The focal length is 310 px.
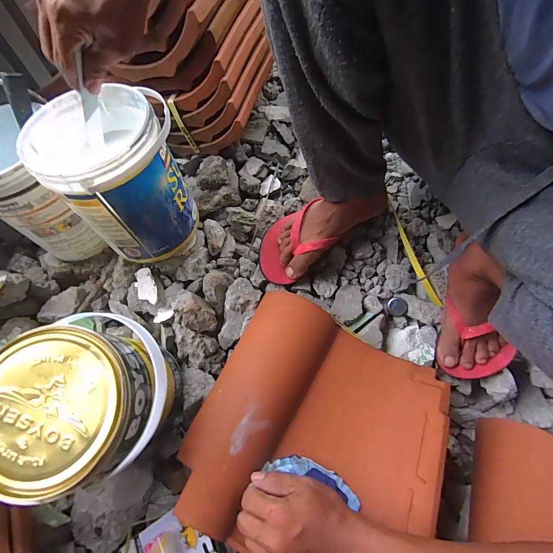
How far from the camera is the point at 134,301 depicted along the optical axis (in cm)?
55.3

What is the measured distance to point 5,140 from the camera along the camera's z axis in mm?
495

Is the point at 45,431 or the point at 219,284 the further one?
the point at 219,284

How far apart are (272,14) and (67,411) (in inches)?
16.53

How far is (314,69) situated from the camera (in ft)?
0.95

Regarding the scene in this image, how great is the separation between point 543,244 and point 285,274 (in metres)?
0.34

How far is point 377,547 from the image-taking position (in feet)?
0.98

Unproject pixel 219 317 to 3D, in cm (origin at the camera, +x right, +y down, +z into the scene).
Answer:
(-10.4, 7.4, 55.9)

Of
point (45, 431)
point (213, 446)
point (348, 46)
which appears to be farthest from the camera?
point (213, 446)

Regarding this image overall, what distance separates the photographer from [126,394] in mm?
315

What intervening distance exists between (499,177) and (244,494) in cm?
46.0

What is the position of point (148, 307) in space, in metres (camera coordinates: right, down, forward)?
(-0.222, 0.054, 0.534)

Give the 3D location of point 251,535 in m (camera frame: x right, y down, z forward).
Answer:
(-0.027, 0.281, 0.334)

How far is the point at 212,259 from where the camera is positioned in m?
0.57

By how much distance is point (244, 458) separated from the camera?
15.01 inches

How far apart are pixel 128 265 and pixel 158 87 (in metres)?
0.31

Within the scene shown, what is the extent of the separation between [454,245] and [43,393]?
65.2cm

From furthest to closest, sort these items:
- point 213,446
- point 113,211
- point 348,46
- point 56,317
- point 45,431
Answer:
point 56,317, point 113,211, point 213,446, point 45,431, point 348,46

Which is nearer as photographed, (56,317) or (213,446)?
(213,446)

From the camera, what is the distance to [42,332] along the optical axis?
0.33 m

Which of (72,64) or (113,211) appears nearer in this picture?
(72,64)

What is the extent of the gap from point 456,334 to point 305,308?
25.5 cm

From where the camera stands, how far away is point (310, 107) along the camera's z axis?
34.1 centimetres
